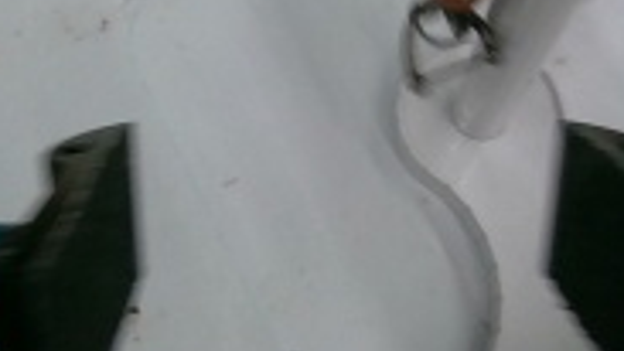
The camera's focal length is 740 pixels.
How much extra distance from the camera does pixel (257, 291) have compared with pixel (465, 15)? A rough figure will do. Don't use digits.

four inches

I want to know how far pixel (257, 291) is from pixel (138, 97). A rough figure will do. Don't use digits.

three inches

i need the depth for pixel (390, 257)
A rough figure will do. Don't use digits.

ten inches

